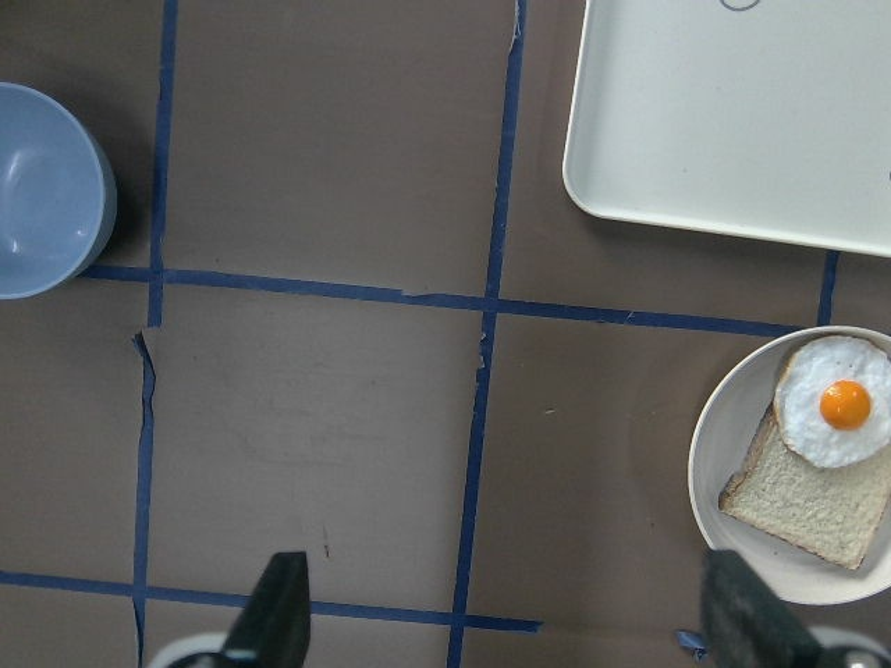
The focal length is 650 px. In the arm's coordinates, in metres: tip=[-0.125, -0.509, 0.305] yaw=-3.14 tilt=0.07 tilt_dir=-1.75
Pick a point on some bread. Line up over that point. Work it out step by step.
Bread: at (827, 511)
Going straight down, the gripper lands at: (465, 396)
Gap right in the picture ≈ 0.256 m
Gap up in the picture ≈ -0.087 m
Picture right, in the arm's axes = (cos(yaw), sin(yaw)) = (cos(-3.14), sin(-3.14)) = (-1.000, -0.002)
Picture up, in the arm's axes = (-sin(yaw), cos(yaw)) = (0.002, -1.000)
Move = gap right × picture right + gap up × picture up = 0.256 × (-1.000, -0.002) + (-0.087) × (0.002, -1.000) = (-0.256, 0.086) m
Target = tip + move = (-0.125, -0.509) + (-0.256, 0.086) = (-0.381, -0.423) m
Distance to move = √((-0.256)² + 0.086²) = 0.270 m
Lined up before moving (within 0.02 m)? 0.270 ≥ 0.02, so no
